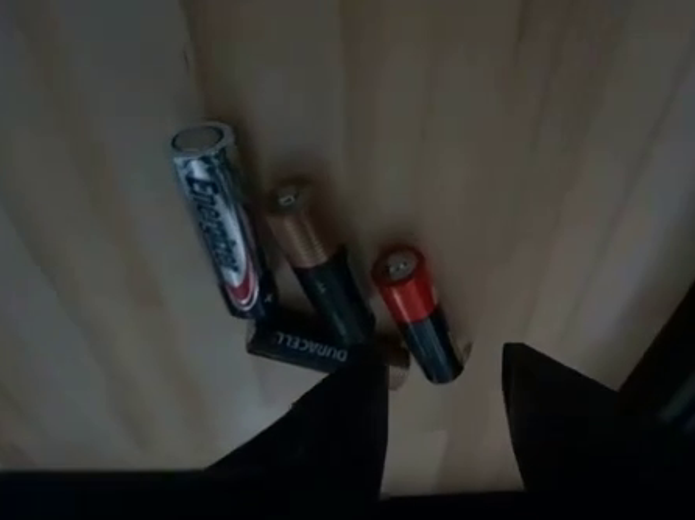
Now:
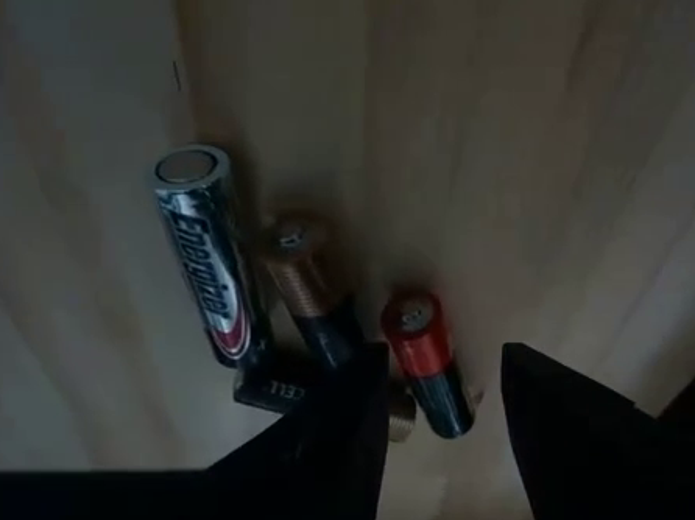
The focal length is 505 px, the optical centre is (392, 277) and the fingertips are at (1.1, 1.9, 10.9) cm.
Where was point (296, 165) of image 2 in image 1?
[289, 136]
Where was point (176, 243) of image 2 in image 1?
[191, 204]
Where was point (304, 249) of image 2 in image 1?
[299, 207]
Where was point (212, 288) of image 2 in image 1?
[223, 244]
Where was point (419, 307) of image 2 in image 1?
[404, 259]
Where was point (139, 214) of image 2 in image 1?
[159, 184]
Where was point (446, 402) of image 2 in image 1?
[434, 347]
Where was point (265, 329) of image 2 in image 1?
[271, 282]
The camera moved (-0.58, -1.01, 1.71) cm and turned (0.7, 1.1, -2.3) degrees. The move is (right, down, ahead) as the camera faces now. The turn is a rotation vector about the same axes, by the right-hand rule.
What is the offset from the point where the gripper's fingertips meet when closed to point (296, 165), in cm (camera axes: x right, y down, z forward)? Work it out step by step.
In image 1: (289, 136)
Lens distortion: small
Corrected for the turn = (289, 136) rotated by (-0.7, -1.1, 2.3) degrees = (285, 138)
Disparity in y = 138 - 165 = -27 px
Pixels from centre = 138 - 277 = -139 px
Depth = (focal length × move down - pixels from centre × move ahead) / disparity = (505 × (-1.01) - (-139) × 1.71) / (-27) = (-510.05 - (-237.69)) / (-27) = -272.36 / (-27) = 10.1 cm
Right of the camera = (x - centre x) × depth / focal length = (296 - 392) × 10.1 / 505 = -1.9 cm
Down from the camera = (y - centre y) × depth / focal length = (165 - 277) × 10.1 / 505 = -2.2 cm
Offset = (right, down, depth) - fingertips = (-1.9, -2.2, 10.1) - (1.1, 1.9, 10.9) = (-3.0, -4.1, -0.8) cm
Between the fingers? no
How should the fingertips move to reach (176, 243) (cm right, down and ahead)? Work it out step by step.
In image 1: (191, 204)
Lens distortion: small
Corrected for the turn = (191, 204) rotated by (-0.7, -1.1, 2.3) degrees = (183, 201)
Disparity in y = 201 - 243 = -42 px
Pixels from centre = 201 - 277 = -76 px
Depth = (focal length × move down - pixels from centre × move ahead) / disparity = (505 × (-1.01) - (-76) × 1.71) / (-42) = (-510.05 - (-129.96)) / (-42) = -380.09 / (-42) = 9.0 cm
Right of the camera = (x - centre x) × depth / focal length = (176 - 392) × 9.0 / 505 = -3.8 cm
Down from the camera = (y - centre y) × depth / focal length = (243 - 277) × 9.0 / 505 = -0.6 cm
Offset = (right, down, depth) - fingertips = (-3.8, -0.6, 9.0) - (1.1, 1.9, 10.9) = (-4.9, -2.5, -1.9) cm
Between the fingers? no
